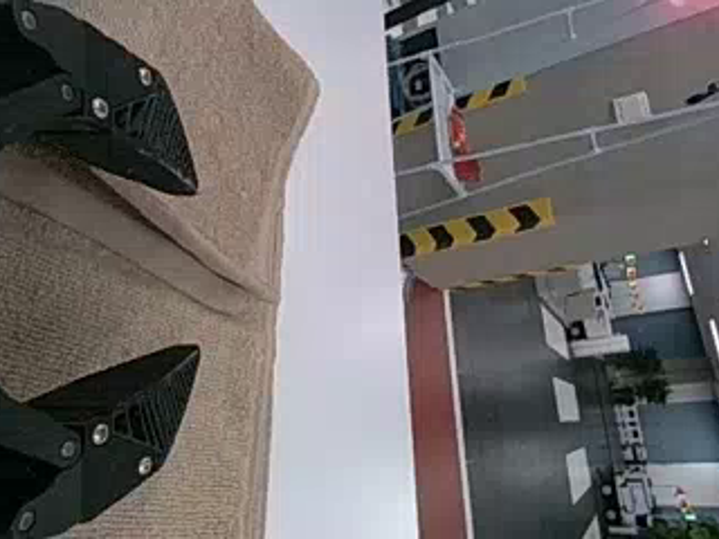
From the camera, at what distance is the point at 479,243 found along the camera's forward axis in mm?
2244

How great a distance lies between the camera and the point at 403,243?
90.64 inches

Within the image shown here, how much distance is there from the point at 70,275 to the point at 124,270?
2.3cm

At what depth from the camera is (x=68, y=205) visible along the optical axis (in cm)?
19.7

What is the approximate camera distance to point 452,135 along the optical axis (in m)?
1.995

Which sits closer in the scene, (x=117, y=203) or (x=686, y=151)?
(x=117, y=203)

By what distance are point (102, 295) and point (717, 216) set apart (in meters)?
2.479

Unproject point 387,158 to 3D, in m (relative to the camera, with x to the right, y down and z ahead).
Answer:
(0.029, -0.112, 0.490)

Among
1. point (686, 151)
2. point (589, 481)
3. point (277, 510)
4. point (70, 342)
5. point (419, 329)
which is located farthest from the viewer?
point (589, 481)

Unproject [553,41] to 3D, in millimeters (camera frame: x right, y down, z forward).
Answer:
(881, -1033, 2164)

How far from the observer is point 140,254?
22.1cm

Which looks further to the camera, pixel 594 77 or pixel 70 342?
pixel 594 77

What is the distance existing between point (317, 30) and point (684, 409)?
47.498 ft

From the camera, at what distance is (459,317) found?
3.333m

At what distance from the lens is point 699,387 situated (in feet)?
38.571

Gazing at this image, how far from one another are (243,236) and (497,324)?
4.167m

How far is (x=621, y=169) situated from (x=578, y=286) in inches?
219.21

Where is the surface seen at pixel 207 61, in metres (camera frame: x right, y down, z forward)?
(-0.084, -0.115, 0.270)

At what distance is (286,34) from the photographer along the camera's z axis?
1.232ft

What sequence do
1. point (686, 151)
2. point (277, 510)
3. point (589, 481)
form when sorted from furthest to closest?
point (589, 481)
point (686, 151)
point (277, 510)

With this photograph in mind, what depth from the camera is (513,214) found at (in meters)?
2.047

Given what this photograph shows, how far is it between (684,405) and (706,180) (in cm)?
1273.7

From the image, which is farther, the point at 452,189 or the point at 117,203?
the point at 452,189
